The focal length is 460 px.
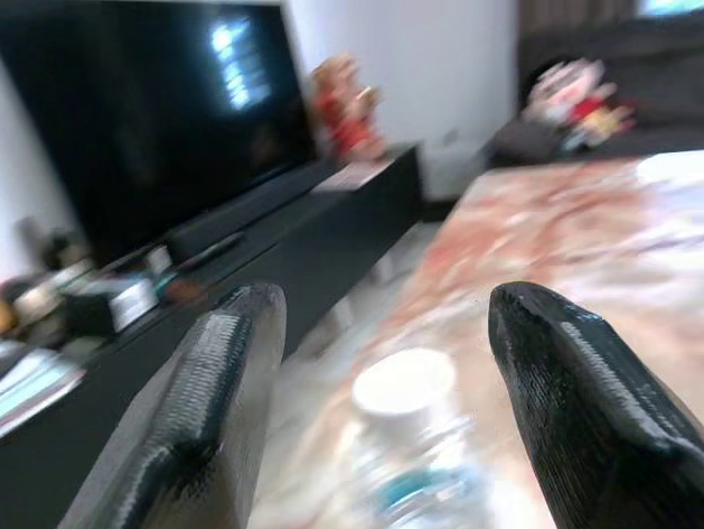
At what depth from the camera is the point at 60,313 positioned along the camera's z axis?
92.0 centimetres

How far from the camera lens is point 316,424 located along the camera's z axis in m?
0.348

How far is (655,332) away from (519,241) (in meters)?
0.216

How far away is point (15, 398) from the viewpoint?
74.4 cm

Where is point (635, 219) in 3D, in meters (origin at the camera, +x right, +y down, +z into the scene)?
(0.338, -0.054, 0.537)

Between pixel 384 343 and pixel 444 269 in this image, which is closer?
pixel 384 343

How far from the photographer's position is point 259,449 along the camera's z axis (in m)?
0.075

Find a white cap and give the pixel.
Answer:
[403, 382]

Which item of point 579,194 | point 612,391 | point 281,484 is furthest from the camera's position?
point 579,194

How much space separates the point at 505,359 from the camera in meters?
0.097

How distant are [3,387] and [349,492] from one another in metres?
0.750

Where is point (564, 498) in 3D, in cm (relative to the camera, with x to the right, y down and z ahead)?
(3.4, 3.7, 7.2)

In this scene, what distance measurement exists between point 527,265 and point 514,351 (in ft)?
1.416

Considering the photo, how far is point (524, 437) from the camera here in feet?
0.291

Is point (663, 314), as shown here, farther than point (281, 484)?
Yes

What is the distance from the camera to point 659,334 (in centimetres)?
34.8

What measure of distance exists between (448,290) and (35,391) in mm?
713

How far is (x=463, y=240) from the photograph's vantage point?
587 mm
